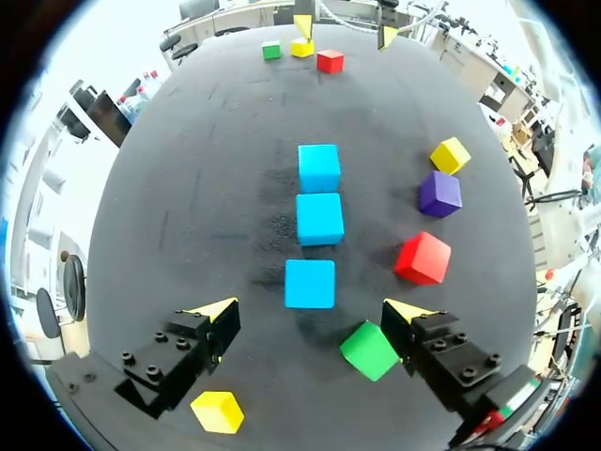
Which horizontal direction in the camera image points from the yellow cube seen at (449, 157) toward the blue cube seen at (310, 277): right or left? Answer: left
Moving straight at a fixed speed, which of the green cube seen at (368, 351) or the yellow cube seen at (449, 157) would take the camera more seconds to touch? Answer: the yellow cube
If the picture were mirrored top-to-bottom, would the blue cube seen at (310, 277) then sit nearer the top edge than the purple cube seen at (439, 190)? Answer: yes
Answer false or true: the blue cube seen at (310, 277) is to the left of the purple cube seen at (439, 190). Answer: true
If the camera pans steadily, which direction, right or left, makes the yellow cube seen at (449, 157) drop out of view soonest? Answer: left
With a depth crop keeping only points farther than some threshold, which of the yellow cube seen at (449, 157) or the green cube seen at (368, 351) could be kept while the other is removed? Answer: the yellow cube
